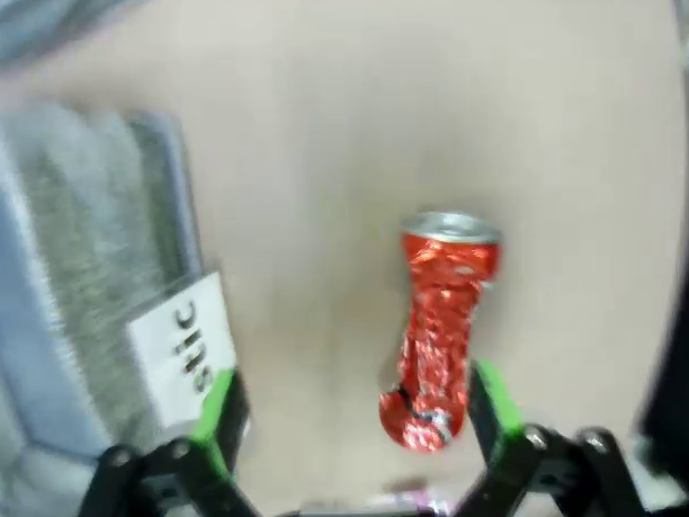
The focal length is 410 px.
How far away does the counter @ [322, 157] sit from the point where this was shot? (in cm)
20.8 cm
